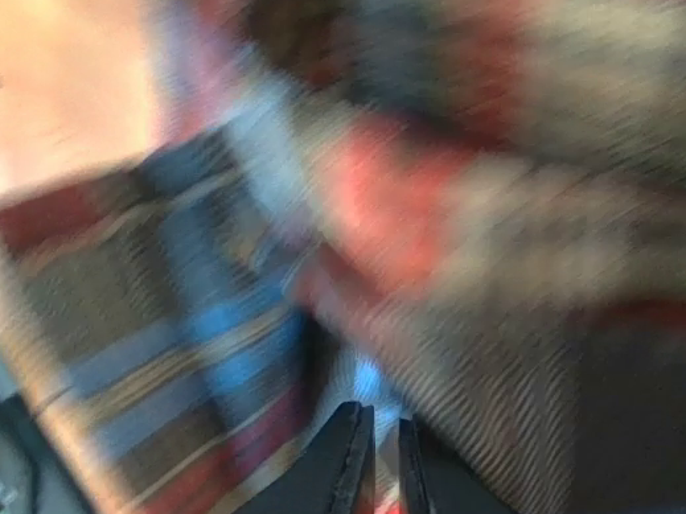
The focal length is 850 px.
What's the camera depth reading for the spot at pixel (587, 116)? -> approximately 13.6 cm
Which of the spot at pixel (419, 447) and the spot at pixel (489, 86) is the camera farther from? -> the spot at pixel (489, 86)
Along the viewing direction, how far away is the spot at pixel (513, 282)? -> approximately 12.7 cm
